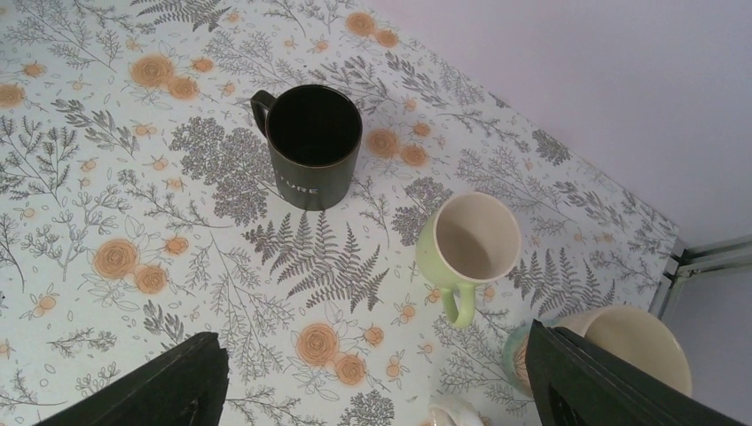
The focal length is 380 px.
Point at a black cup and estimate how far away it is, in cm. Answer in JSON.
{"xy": [309, 123], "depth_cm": 37.8}
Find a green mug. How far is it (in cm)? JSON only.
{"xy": [468, 246], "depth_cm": 40.2}
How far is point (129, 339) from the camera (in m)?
0.351
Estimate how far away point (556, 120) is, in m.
0.481
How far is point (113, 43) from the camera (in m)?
0.441
